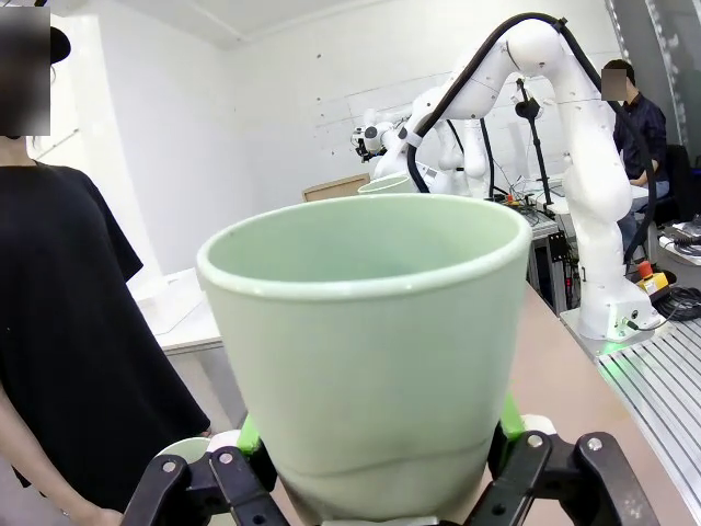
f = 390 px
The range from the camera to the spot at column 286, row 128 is 11.1 feet.
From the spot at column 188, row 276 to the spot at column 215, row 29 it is 8.0 feet.
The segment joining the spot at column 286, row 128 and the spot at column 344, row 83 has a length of 2.2 feet.
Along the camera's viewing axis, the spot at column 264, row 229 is 0.4 feet out.
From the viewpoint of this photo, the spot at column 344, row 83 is 10.7 feet away.
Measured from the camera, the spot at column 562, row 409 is 1.6 feet away.
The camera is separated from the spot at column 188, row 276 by 5.1 feet.
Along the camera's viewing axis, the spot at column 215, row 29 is 8.8 feet out.
